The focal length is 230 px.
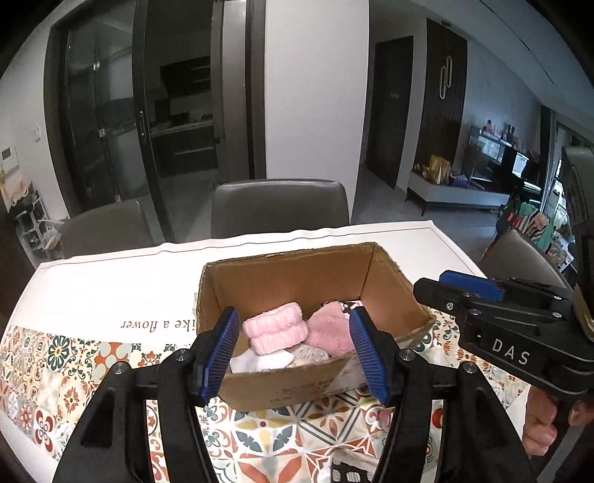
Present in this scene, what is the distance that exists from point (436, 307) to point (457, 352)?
30.6 centimetres

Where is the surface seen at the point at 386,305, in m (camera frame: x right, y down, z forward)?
(0.126, 0.073, 0.289)

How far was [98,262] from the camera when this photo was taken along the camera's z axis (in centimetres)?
46.9

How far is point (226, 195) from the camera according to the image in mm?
565

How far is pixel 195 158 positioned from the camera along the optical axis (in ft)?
9.150

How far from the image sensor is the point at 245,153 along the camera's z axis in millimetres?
1314

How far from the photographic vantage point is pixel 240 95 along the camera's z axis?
1.072m

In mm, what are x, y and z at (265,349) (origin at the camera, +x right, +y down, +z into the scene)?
(-38, 127, 279)

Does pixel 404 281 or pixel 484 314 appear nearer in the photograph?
pixel 484 314

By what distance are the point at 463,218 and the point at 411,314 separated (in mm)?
2774

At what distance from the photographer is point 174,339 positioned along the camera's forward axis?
332 mm

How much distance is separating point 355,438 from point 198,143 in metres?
3.322

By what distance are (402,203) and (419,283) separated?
260.7cm

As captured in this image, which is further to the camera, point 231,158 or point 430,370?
point 231,158

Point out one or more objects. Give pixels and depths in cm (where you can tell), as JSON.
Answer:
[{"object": "fuzzy pink cloth", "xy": [329, 329], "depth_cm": 29.1}, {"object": "tablecloth", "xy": [93, 297]}, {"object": "cardboard box", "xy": [297, 386], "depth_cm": 19.9}, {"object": "pale pink rolled cloth", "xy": [276, 333], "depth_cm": 28.0}]

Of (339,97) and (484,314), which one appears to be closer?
(484,314)

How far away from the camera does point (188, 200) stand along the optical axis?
7.535ft

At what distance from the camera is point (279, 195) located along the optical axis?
0.584 meters
